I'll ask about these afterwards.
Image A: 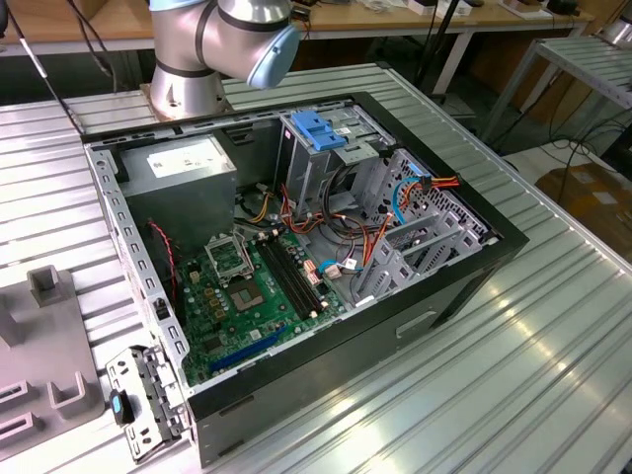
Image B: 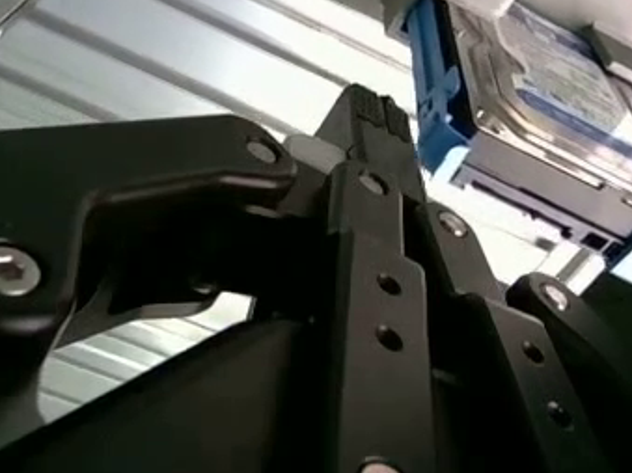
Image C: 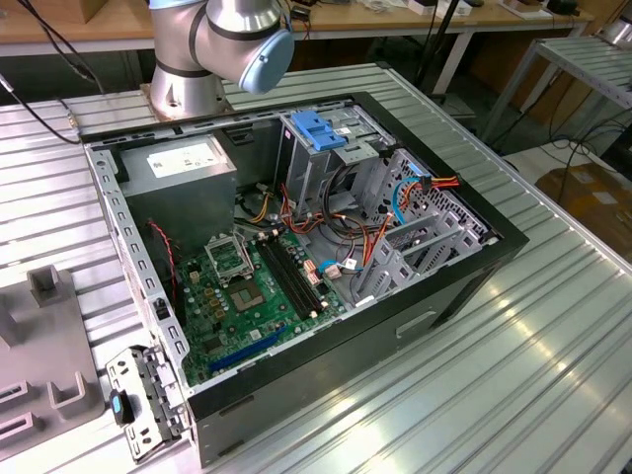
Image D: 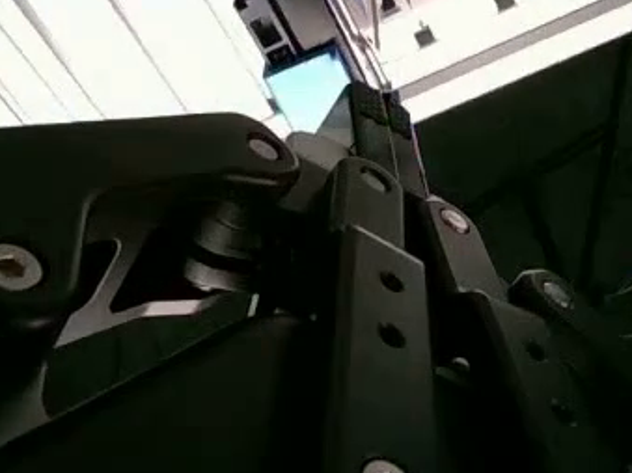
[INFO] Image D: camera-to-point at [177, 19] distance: 34.0 centimeters.
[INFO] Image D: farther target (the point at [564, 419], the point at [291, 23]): The point at [291, 23].
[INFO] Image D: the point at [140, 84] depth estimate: 36.2 centimeters.
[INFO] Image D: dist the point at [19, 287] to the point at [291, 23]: 12.5 centimeters.
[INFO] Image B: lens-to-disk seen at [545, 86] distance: 26.4 centimeters.
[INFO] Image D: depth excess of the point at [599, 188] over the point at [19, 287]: 125.6 centimeters.
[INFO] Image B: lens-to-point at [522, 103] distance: 23.9 centimeters.
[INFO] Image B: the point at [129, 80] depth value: 38.2 centimeters.
